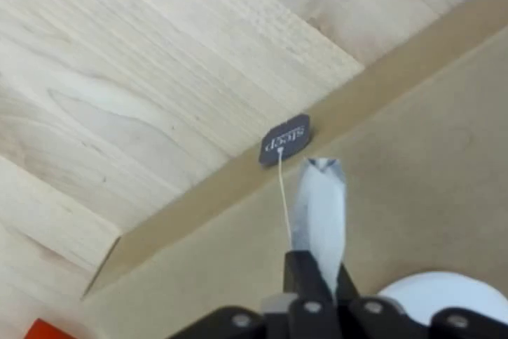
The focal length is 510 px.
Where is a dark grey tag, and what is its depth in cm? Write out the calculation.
Position in the image: (286, 140)
Opposite edges: (258, 155), (311, 126)
Size in pixels = √((311 − 258)² + (155 − 126)²) = 60 px
Real size ≈ 3.3 cm
Distance = focal length × real size ÷ size in pixels = 510 × 3.3 ÷ 60 = 28.1 cm
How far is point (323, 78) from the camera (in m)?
0.290
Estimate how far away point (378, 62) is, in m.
0.282
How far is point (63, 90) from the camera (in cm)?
30.2
